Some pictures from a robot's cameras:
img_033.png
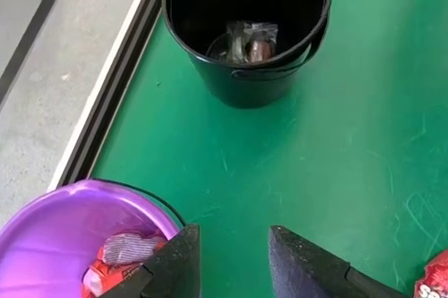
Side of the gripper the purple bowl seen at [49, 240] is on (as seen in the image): left
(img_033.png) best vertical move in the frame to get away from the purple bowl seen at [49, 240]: up
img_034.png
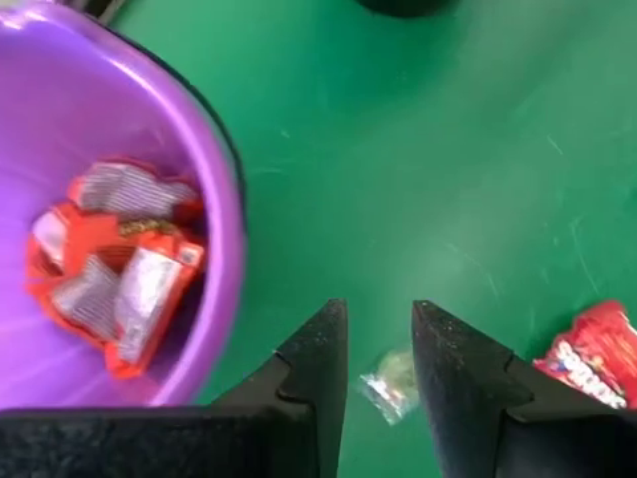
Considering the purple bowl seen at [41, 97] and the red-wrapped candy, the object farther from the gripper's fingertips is the red-wrapped candy.
